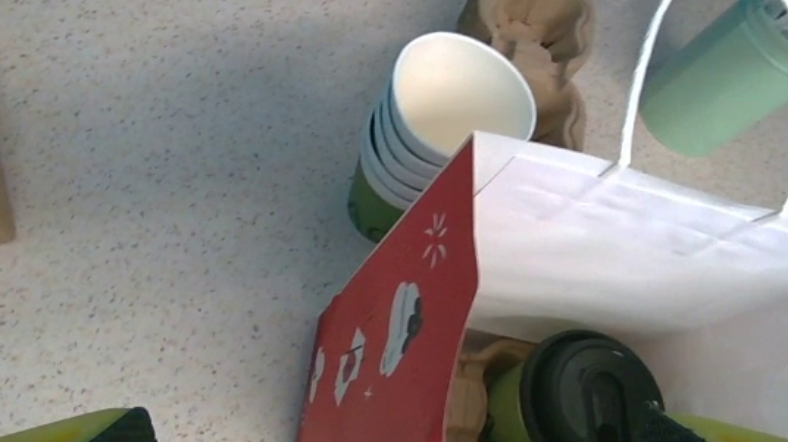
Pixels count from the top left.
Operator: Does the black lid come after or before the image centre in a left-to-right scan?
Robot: after
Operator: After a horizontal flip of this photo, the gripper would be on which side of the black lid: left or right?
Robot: right
